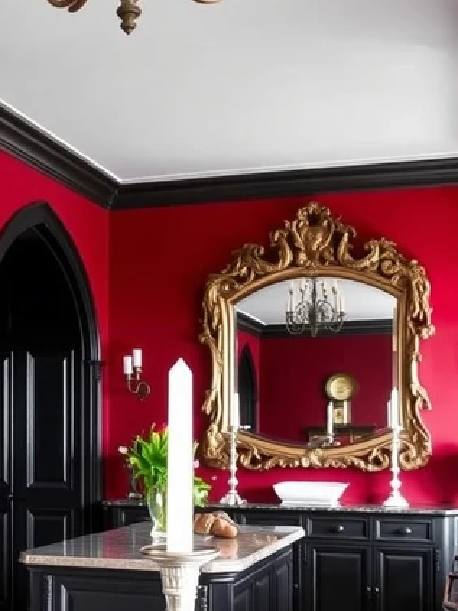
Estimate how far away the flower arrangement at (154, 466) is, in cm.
361.5
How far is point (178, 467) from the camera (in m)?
0.949
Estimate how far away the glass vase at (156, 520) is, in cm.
350.6
